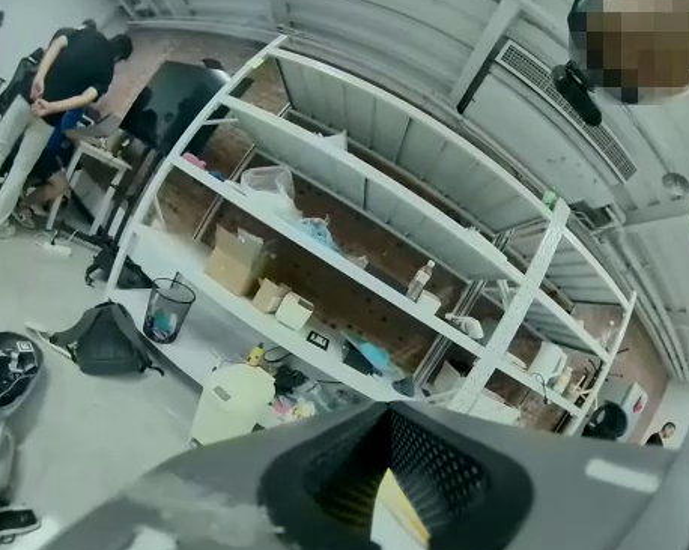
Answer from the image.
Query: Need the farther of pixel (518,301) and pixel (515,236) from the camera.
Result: pixel (515,236)
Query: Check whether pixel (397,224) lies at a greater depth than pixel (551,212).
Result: yes
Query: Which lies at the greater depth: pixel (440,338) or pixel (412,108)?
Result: pixel (440,338)
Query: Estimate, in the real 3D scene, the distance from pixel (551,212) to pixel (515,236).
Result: 507 mm
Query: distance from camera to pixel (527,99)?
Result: 948 mm
